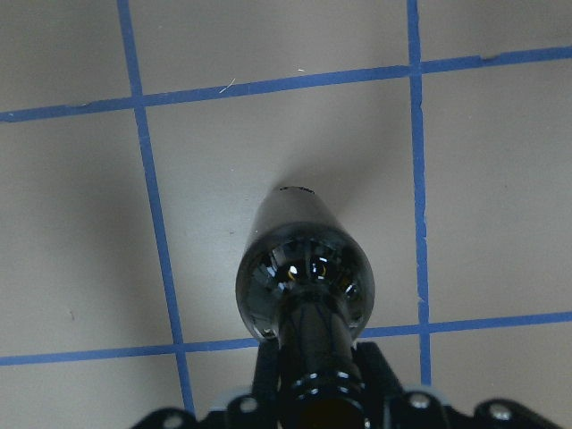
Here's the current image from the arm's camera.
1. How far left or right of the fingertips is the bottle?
left: 0.4 cm
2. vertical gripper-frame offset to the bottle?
up: 2.6 cm
